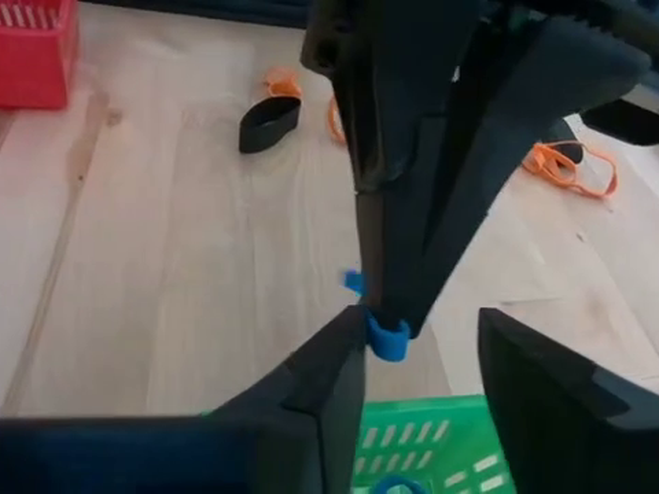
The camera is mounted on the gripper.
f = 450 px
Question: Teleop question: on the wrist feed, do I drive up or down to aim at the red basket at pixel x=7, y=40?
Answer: up

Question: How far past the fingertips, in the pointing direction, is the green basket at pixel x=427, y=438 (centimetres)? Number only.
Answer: 3.9

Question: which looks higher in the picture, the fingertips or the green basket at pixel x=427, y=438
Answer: the fingertips

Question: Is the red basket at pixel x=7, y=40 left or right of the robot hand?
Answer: left

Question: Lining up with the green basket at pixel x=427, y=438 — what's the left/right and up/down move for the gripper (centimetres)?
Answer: 0.7 to the right, 7.3 down

